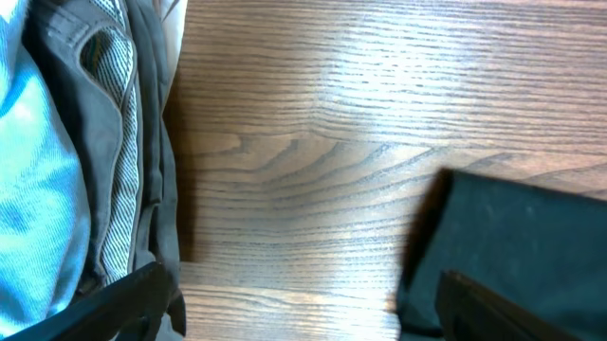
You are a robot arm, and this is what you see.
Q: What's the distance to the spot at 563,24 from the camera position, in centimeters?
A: Looks like 18.7 centimeters.
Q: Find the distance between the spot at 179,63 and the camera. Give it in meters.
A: It's about 0.199 meters away.
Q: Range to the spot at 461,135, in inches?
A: It's about 8.2 inches away.
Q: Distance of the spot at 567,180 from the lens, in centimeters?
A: Maybe 21.3 centimeters.
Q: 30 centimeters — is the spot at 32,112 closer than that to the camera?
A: yes
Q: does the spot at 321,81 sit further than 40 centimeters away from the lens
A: no
